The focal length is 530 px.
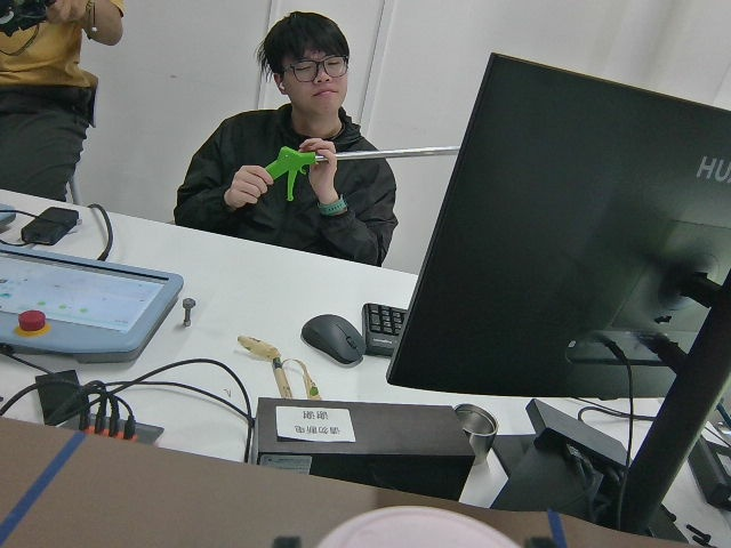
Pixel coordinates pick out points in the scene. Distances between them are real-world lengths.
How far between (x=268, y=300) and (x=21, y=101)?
36.61 inches

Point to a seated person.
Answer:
(297, 170)

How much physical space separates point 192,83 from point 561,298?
204.7 centimetres

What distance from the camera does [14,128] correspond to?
1.26 metres

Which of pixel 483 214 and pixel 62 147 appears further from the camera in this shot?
pixel 62 147

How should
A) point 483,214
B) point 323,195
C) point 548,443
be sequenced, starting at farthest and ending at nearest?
point 323,195
point 548,443
point 483,214

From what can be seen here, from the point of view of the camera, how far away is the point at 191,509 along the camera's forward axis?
1.279 ft

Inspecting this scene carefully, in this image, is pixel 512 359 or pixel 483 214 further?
pixel 512 359

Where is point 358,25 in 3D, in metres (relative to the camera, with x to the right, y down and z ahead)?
(-0.034, -0.950, 2.032)

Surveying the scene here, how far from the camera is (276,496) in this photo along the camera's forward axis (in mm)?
417

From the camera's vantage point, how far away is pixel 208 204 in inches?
48.68

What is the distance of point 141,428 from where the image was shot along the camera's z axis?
55.5 cm

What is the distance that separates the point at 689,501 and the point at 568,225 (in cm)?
44.6

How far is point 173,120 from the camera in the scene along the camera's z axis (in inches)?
87.53

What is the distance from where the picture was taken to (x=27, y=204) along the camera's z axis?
1.03 metres

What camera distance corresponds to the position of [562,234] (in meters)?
0.46

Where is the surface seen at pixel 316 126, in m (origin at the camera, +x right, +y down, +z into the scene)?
(-0.118, -0.347, 1.252)

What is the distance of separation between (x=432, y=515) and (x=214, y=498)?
0.597ft
